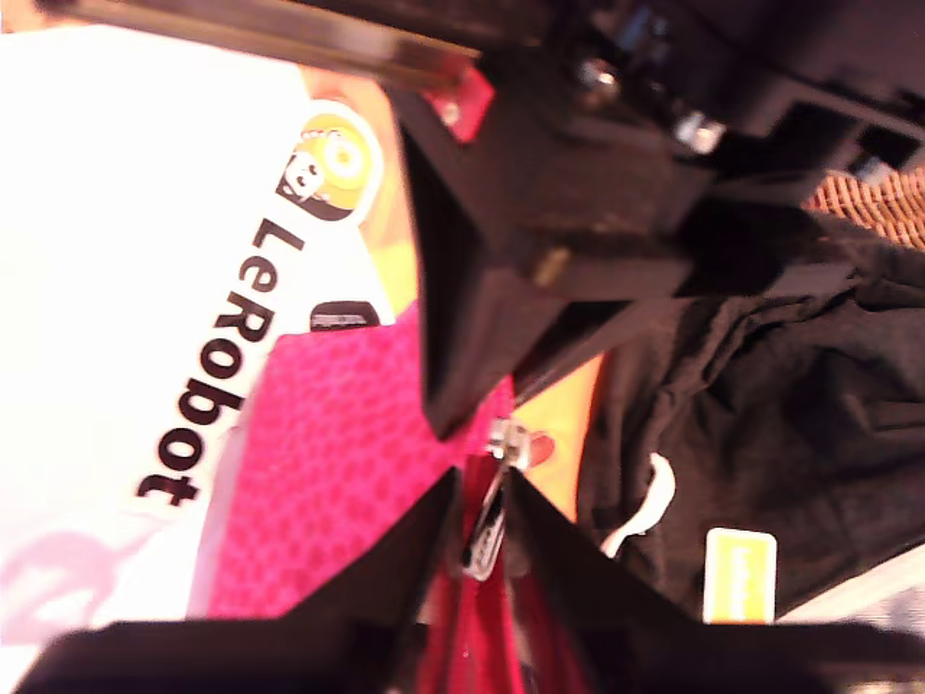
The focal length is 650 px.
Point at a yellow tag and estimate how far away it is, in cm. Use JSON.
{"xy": [740, 557], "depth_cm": 37.6}
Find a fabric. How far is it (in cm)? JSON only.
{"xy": [782, 408], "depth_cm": 40.0}
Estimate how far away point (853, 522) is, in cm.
36.3
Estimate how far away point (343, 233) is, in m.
0.274
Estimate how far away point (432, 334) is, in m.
0.134
